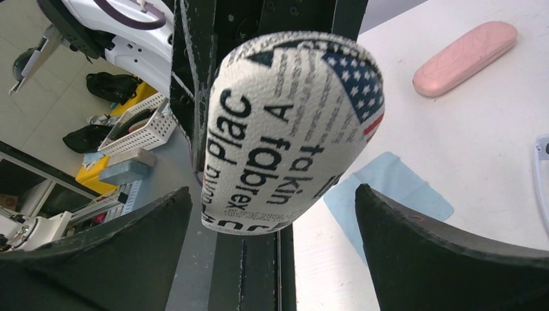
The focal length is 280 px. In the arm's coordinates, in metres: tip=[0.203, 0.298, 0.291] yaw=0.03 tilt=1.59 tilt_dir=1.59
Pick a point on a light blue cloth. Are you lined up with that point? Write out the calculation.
Light blue cloth: pixel (386, 174)
Where the gripper would land if lowered straight down: (393, 304)
Error right in the image: about 0.036 m (as if seen from straight overhead; perspective puts the point's pixel left of the landing spot)
Error up in the image: about 0.177 m
Image right, in the arm's axes = (cos(yaw), sin(yaw)) = (cos(0.03), sin(0.03)) = (1.000, 0.030)
Image up, in the arm's axes = (-sin(yaw), cos(yaw)) = (-0.030, 1.000)
Move = error right * image right + error up * image up = 0.036 * (1.000, 0.030) + 0.177 * (-0.030, 1.000) = (0.031, 0.178) m
New position = tip + move = (0.203, 0.298) + (0.031, 0.178) = (0.234, 0.476) m
Length of the move = sqrt(0.031^2 + 0.178^2) = 0.181 m
Lined up (within 0.02 m)? 0.181 >= 0.02, so no
